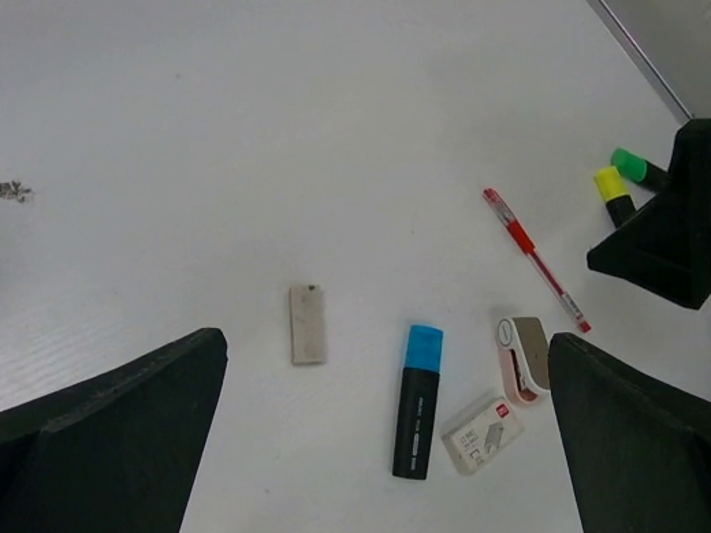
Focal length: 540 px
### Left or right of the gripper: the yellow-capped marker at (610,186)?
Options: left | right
right

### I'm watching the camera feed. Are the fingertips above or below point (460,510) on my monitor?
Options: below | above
above

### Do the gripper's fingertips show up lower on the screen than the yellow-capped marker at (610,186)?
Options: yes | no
yes

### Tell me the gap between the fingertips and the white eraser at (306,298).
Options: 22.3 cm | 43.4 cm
22.3 cm

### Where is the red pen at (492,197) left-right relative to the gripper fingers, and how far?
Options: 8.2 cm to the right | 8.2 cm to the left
8.2 cm to the right

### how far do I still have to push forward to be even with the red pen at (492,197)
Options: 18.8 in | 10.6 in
10.6 in

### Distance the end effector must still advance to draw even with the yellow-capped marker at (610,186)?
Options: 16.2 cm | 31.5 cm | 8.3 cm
31.5 cm

